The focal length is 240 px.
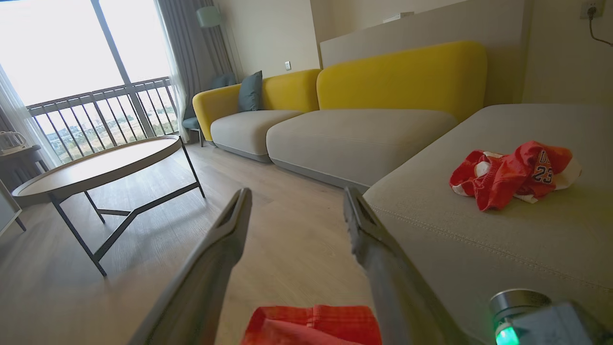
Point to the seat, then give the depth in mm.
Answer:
(479, 248), 416 mm

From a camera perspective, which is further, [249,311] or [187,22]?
[187,22]

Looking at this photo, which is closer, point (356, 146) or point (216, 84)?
point (356, 146)

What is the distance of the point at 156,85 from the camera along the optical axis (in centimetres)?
303.5

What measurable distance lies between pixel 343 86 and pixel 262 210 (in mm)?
1042

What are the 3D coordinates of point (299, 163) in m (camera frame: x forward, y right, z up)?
(1.507, -0.033, 0.012)

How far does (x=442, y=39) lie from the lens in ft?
4.353

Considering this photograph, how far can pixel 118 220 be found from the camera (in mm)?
1518

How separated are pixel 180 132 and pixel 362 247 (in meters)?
3.629

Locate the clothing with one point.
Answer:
(311, 326)

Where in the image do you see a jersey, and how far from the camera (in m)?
(515,175), 0.422 m

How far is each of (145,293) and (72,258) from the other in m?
0.715

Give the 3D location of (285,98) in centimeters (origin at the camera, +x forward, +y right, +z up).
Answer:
(221.9, -17.5, 63.1)

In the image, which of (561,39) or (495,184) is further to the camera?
(561,39)

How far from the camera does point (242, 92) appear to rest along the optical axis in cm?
265.3

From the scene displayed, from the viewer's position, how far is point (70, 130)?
2543 mm

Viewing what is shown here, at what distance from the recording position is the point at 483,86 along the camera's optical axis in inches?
44.76

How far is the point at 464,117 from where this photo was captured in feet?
3.860

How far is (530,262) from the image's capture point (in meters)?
0.361

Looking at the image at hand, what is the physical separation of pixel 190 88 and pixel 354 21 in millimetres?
2265
